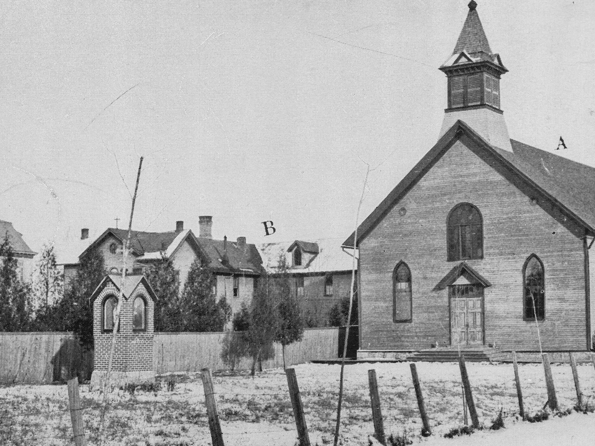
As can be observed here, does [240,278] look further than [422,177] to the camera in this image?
Yes

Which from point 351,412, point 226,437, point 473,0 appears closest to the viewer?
point 226,437

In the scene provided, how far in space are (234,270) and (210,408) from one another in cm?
4914

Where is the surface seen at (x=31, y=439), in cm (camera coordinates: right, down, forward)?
(-452, 368, 1572)

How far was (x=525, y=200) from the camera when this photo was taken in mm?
36150

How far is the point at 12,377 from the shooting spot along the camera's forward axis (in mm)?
30908

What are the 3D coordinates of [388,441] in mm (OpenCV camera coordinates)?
(1472, 3548, 14988)

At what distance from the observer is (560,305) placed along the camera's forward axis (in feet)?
115

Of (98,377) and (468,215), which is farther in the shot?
(468,215)

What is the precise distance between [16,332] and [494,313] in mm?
18027

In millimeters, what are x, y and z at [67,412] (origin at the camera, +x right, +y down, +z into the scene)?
(-4959, 4084, 19894)

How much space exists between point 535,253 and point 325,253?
32427 mm

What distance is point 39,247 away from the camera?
37.5 m

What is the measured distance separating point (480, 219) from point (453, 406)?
1761 centimetres

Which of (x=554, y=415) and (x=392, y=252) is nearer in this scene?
(x=554, y=415)

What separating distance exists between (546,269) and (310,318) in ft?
62.8

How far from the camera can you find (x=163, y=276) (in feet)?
127

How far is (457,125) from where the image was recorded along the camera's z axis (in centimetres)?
3733

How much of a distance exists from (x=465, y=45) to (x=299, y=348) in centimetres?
1540

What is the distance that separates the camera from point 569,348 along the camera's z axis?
1369 inches

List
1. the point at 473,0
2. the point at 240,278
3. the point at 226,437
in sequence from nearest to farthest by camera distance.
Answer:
the point at 226,437 < the point at 473,0 < the point at 240,278

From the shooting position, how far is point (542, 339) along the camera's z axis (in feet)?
115

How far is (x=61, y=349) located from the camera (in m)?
32.2
